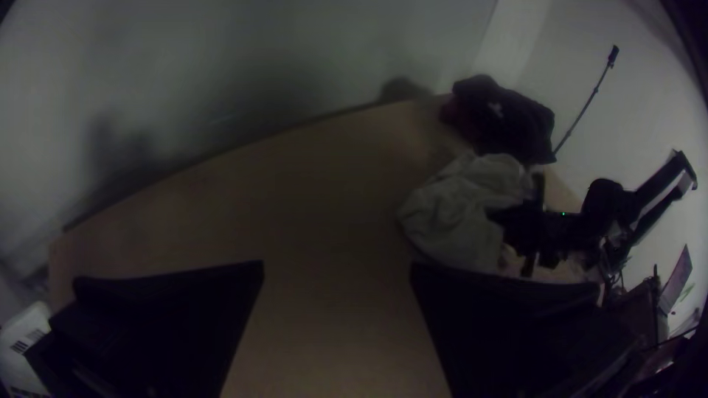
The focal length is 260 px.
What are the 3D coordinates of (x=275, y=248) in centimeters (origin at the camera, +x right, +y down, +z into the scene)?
(-8.0, 5.8, 32.7)

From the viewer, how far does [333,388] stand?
0.750 ft

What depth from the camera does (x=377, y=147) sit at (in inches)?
19.10

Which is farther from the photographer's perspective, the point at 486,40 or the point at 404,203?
the point at 486,40

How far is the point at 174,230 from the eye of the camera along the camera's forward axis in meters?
0.314

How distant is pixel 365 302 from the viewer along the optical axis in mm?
298

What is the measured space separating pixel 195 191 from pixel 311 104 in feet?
1.255

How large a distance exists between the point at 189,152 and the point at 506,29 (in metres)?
1.434

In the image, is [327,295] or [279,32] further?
[279,32]

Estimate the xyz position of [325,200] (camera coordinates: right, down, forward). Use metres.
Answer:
(-0.016, -0.006, 0.387)

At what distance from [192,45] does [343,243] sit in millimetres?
425

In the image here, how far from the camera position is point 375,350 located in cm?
26.2

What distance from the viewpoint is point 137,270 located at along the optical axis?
265 millimetres

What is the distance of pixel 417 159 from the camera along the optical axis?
48.1cm

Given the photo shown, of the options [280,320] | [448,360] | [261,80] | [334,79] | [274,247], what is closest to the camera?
[448,360]

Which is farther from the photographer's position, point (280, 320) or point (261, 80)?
point (261, 80)

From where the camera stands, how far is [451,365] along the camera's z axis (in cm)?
6.7

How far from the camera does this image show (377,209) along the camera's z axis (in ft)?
1.280

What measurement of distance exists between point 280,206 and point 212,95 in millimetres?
284

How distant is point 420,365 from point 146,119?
602mm

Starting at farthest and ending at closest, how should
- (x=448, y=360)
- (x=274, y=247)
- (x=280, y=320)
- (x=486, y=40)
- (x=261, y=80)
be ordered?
(x=486, y=40)
(x=261, y=80)
(x=274, y=247)
(x=280, y=320)
(x=448, y=360)

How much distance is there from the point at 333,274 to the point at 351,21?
1.782ft

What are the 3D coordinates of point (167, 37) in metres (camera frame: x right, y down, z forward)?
(-0.284, -0.281, 0.290)
